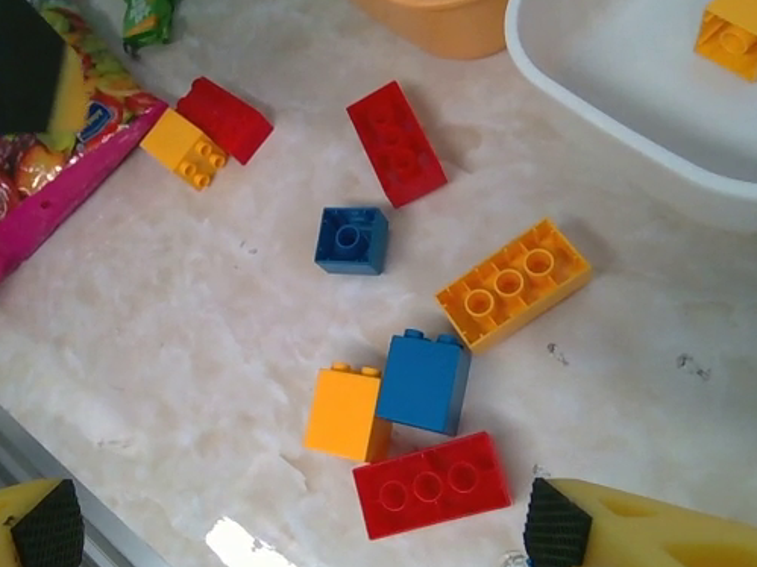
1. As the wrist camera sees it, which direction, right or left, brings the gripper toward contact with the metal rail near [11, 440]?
left
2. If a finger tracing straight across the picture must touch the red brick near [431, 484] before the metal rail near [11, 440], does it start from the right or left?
right
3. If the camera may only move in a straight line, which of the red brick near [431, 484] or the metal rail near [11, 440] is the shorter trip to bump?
the red brick
